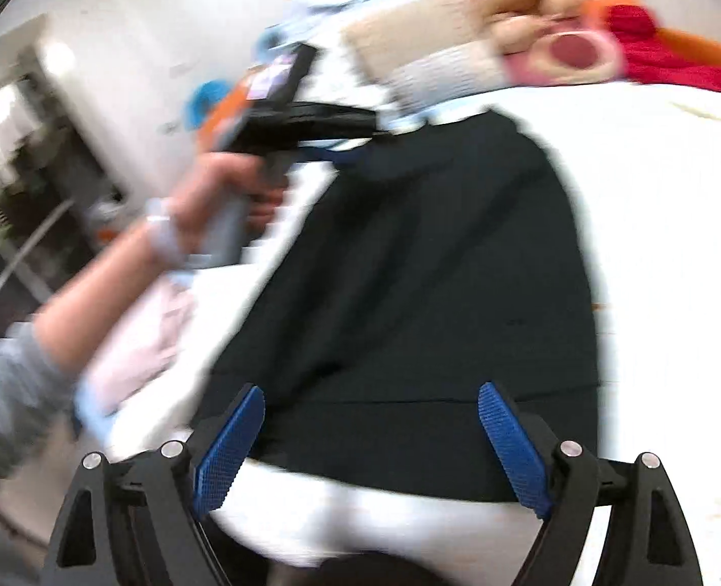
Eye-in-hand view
What's the depth to pixel (x=438, y=428), in m?
0.175 metres

Give the 3D distance separating pixel (x=508, y=372) and pixel (x=438, y=428). I need it in m.
0.055 metres

Which sits further from the lens, pixel (x=353, y=41) or pixel (x=603, y=241)?
pixel (x=353, y=41)

Work out how far pixel (x=546, y=456) is from pixel (x=353, y=41). I need it in m.
1.016 metres

Identify the one closer to the camera: pixel (x=508, y=372) or pixel (x=360, y=350).
pixel (x=508, y=372)

I want to know how far pixel (x=546, y=456) is from the camera. I need it in m.
0.067 metres

Depth estimate for pixel (x=199, y=343), please. I need it in m.
0.452 metres

Next, the distance between pixel (x=603, y=241) and pixel (x=360, y=350). I need it in m.
0.230 metres

